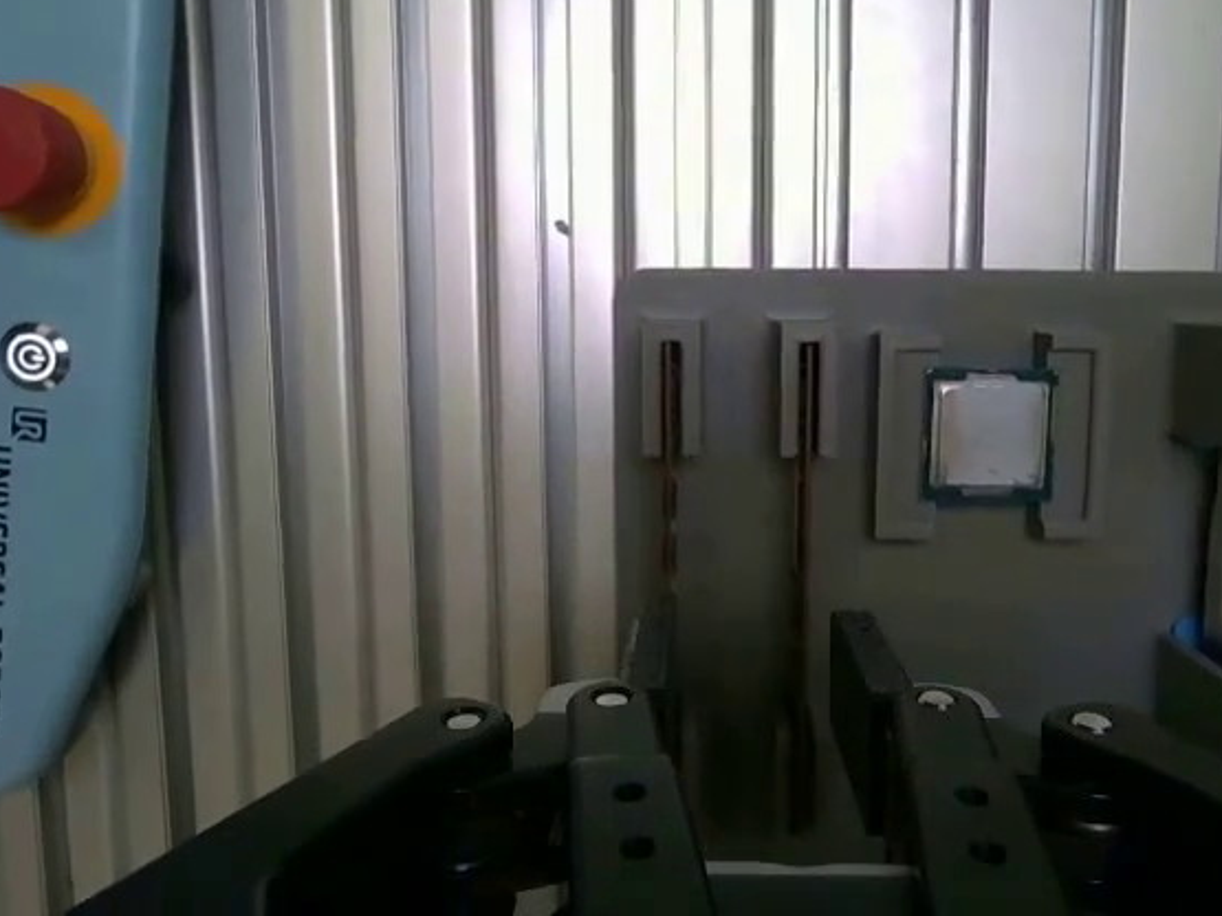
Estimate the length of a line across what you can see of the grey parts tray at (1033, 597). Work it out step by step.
Physical size ≈ 17.0 cm
Edges: (617, 564), (1196, 564)
Size in the image = 1196 - 617 = 579 px
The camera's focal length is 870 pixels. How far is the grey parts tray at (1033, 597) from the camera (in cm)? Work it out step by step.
Depth = focal length · physical size / size in the image = 870 · 17.0 / 579 = 25.5 cm
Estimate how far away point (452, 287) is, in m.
0.254
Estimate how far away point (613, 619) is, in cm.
26.1
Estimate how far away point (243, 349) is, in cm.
25.5
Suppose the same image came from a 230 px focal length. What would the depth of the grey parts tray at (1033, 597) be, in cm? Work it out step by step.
Depth = focal length · physical size / size in the image = 230 · 17.0 / 579 = 6.8 cm
